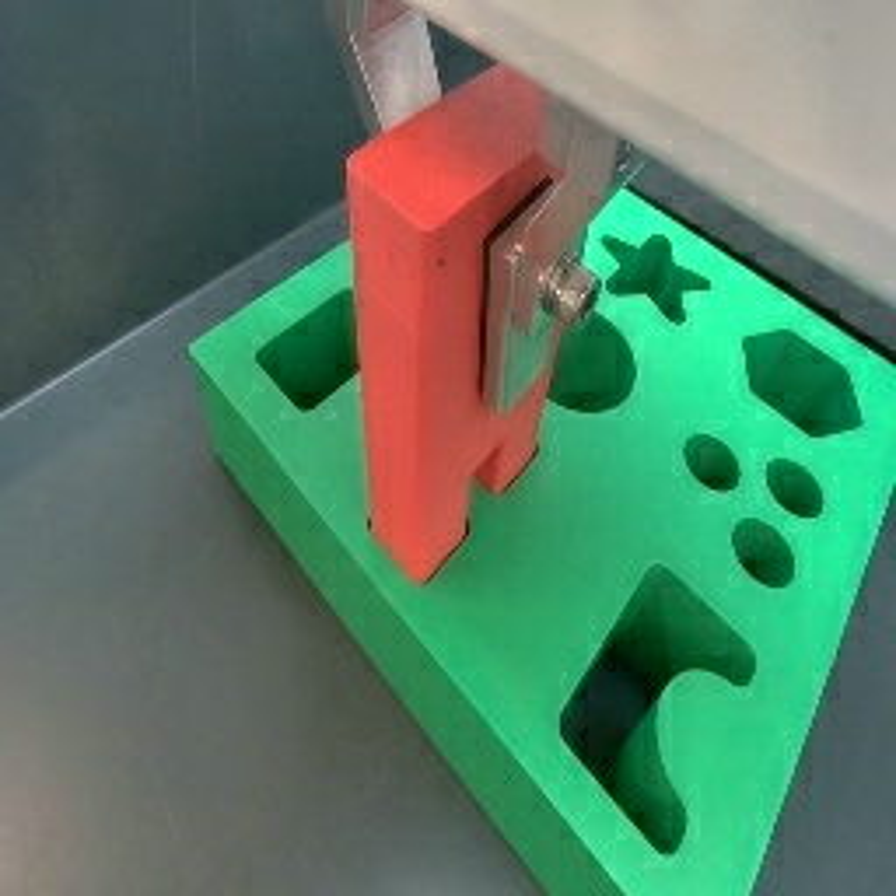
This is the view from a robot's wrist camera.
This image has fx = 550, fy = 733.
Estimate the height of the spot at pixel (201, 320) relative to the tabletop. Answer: Its height is 0.0 cm.
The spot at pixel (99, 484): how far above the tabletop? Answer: Its height is 0.0 cm.
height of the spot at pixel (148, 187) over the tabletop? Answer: It's 4.6 cm up.
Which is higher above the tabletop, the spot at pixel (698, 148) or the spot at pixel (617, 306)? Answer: It's the spot at pixel (698, 148).
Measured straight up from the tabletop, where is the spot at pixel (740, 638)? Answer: Its height is 4.8 cm.
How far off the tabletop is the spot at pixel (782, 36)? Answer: It's 17.9 cm up.
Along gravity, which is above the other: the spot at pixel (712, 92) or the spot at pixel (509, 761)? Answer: It's the spot at pixel (712, 92).
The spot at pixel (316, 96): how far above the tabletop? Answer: Its height is 5.0 cm.
